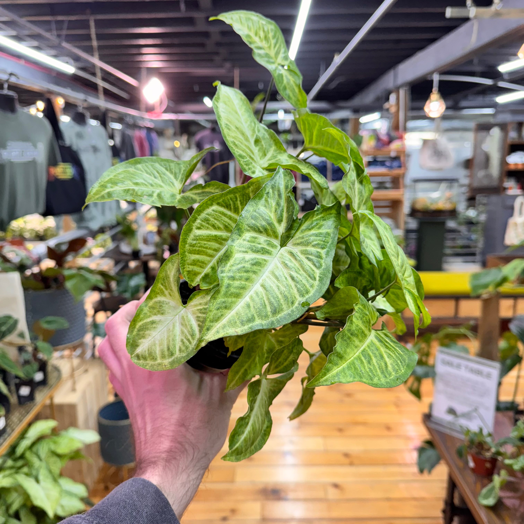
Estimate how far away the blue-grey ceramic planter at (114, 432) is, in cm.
225.8
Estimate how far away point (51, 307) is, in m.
2.074
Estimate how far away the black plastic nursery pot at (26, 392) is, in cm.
171.3
